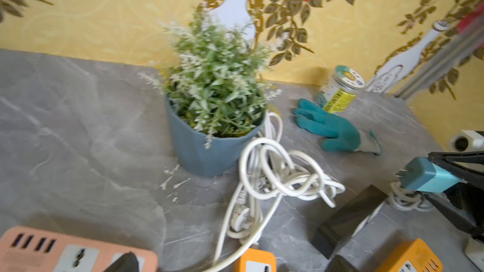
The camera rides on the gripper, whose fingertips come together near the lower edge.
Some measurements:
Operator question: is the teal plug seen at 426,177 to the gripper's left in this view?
No.

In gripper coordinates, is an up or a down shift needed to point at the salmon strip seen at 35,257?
It's down.

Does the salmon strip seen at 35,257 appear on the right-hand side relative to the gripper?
No.

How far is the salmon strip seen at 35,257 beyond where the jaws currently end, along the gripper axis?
Still 7cm.

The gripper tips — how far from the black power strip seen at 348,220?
I'd put it at 26cm.

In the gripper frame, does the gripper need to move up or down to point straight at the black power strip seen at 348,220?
Move down.

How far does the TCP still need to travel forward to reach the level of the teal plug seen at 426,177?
Around 14cm to go.

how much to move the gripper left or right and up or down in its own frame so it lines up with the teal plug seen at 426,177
Move the gripper 24cm to the right and 4cm down.

